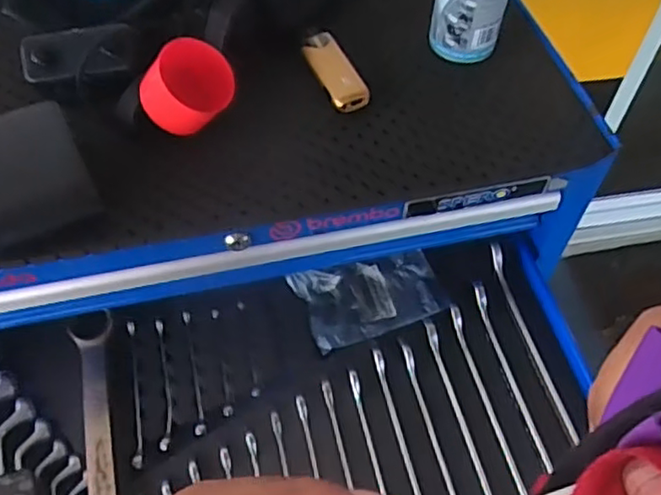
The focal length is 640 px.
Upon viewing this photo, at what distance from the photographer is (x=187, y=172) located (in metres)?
0.53

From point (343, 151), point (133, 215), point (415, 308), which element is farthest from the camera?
point (415, 308)

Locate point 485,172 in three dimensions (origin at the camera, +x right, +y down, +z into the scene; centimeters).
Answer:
(13.0, -6.3, 53.9)

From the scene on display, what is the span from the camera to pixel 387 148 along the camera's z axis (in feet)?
1.83

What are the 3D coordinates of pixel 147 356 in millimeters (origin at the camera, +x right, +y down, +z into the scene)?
(-174, 104, 609)

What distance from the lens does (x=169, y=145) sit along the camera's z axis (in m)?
0.55

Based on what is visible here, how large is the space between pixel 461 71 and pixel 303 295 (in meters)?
0.27

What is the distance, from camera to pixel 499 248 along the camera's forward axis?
0.66 metres

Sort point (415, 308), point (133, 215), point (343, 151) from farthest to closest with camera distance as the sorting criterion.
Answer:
1. point (415, 308)
2. point (343, 151)
3. point (133, 215)

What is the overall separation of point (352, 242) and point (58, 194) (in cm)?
24.6

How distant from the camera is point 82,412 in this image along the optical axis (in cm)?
56.8

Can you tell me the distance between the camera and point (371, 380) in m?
0.59

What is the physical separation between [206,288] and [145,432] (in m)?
0.16

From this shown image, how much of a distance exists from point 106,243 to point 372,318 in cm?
25.9

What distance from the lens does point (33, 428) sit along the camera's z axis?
561 millimetres

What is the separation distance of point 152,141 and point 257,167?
94 millimetres

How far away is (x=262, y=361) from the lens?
23.96 inches

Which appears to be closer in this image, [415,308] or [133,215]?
[133,215]

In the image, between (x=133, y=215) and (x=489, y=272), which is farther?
(x=489, y=272)

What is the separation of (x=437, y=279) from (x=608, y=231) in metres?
1.13

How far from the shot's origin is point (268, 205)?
0.51 meters

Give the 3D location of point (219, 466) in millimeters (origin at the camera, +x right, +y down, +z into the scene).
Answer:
(-94, 186, 543)
